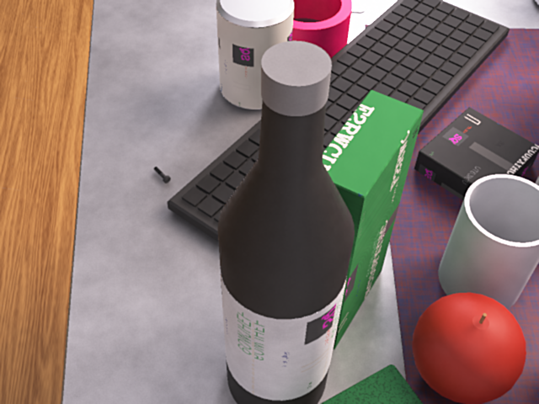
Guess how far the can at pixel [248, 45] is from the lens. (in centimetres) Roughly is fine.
Around 64 cm.
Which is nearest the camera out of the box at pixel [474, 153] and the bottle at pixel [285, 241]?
The bottle is closer.
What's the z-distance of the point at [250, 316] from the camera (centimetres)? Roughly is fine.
Estimated at 39 cm.
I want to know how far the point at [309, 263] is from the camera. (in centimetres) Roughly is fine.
Somewhere near 35 cm.
